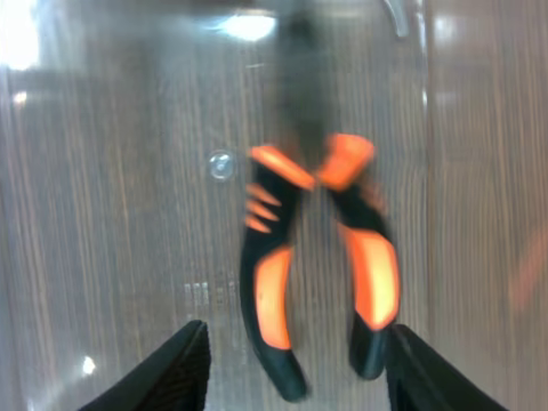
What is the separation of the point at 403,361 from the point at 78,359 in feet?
0.424

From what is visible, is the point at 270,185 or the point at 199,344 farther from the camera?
the point at 270,185

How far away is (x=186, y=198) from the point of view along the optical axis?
146 mm

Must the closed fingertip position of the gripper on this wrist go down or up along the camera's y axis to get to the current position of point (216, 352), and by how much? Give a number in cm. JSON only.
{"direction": "down", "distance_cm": 2.5}

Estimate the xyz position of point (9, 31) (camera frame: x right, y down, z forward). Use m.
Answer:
(-0.095, -0.063, 0.139)

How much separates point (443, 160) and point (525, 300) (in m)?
0.072

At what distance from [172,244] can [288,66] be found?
8.2cm

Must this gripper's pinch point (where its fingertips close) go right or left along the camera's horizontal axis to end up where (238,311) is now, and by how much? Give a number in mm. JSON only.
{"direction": "left", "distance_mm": 20}

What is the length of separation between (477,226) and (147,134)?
5.44 inches

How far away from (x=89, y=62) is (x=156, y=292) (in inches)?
3.56

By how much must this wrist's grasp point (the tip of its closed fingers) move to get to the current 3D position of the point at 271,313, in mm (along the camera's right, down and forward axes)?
(-7, 6, 45)

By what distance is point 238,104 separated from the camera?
0.143 metres

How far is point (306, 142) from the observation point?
0.145 meters

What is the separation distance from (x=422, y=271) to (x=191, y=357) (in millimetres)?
107

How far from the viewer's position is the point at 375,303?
0.137 metres

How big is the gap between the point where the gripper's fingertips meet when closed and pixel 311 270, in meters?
0.056

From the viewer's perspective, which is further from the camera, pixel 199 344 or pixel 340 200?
pixel 340 200

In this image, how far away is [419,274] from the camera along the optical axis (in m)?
0.151

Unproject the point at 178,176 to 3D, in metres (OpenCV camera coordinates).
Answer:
(-0.036, -0.011, 0.145)

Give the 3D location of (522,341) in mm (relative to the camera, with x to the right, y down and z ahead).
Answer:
(109, 60, 155)

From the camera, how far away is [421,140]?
0.481 ft

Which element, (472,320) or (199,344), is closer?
(199,344)

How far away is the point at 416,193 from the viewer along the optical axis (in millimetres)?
148

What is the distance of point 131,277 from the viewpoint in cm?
14.7

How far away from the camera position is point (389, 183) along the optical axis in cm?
14.8
